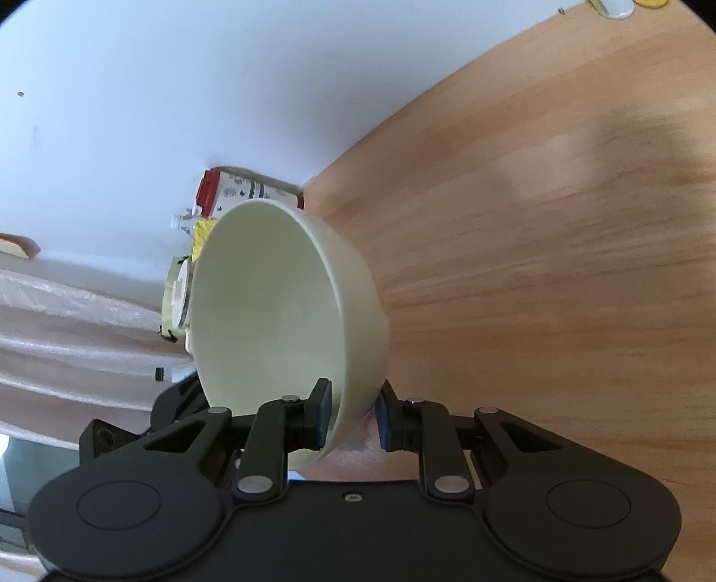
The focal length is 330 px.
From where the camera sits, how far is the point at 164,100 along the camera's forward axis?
33.2 centimetres

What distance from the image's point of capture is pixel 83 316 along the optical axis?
941 millimetres

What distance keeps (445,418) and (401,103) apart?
40.0 centimetres

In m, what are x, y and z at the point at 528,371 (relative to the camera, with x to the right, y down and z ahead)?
(0.127, 0.043, 0.215)

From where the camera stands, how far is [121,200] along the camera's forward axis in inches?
24.08

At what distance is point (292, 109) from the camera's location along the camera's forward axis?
1.246ft

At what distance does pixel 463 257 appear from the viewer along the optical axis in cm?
27.9

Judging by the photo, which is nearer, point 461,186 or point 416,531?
point 416,531

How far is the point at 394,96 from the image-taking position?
0.349 m

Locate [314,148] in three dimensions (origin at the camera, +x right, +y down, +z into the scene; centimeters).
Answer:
(-5.8, -25.3, 48.0)

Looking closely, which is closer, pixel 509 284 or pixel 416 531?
pixel 416 531

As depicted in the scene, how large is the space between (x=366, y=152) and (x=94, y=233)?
2.841 ft

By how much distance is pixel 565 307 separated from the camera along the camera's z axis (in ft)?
0.640

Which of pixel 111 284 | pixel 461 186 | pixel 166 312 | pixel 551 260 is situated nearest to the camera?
pixel 551 260

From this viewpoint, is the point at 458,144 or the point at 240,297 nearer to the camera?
the point at 240,297

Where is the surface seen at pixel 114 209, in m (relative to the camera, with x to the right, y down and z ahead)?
(-0.579, -0.248, 0.645)

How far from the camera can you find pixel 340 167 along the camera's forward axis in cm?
49.4

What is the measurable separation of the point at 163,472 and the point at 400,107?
1.448ft

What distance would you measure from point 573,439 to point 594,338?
68 mm

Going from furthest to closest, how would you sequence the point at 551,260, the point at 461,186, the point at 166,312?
the point at 166,312 > the point at 461,186 > the point at 551,260

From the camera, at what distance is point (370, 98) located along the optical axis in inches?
14.03

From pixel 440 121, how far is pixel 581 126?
0.168 metres

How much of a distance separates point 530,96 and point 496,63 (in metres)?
0.066
